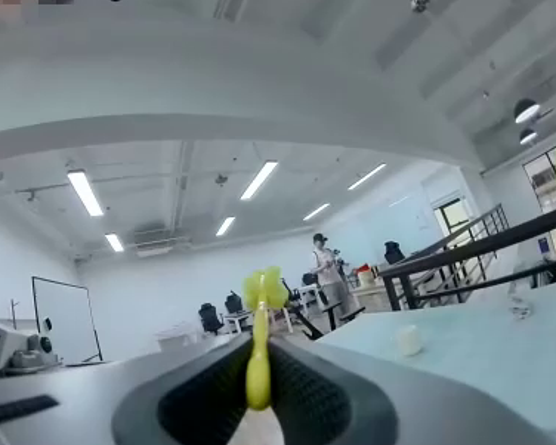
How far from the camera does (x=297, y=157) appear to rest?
14.397 feet

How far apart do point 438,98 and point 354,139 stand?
10.944 ft

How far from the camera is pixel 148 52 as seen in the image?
1.097 m

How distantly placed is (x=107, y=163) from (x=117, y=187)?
660 millimetres

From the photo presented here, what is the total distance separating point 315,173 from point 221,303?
13.162 feet

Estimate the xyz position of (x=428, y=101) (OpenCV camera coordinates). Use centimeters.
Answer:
(290.6, -232.9, 358.7)

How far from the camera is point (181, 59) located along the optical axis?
3.936 feet

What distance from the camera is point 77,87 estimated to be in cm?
81.1

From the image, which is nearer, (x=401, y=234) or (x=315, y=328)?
(x=315, y=328)

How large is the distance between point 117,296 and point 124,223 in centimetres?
179.3

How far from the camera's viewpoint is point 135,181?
10.384ft

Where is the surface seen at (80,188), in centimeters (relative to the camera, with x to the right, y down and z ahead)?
(-224.8, -40.6, 200.1)

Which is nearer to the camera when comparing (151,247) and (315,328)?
(315,328)

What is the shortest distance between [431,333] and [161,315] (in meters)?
5.502

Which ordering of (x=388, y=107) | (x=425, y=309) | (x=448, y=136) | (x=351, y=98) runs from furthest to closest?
(x=448, y=136) > (x=388, y=107) > (x=351, y=98) > (x=425, y=309)

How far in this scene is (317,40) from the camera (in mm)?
2218

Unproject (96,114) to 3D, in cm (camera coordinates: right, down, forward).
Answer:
(-87.9, -54.0, 83.7)

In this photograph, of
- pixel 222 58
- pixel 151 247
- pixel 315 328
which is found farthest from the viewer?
pixel 151 247

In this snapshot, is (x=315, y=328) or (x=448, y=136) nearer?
(x=315, y=328)

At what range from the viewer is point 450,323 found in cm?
79.1

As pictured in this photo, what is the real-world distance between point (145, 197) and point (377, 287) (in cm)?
400.1

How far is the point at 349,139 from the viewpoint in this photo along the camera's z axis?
1.930 meters

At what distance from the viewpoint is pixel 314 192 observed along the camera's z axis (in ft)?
18.218
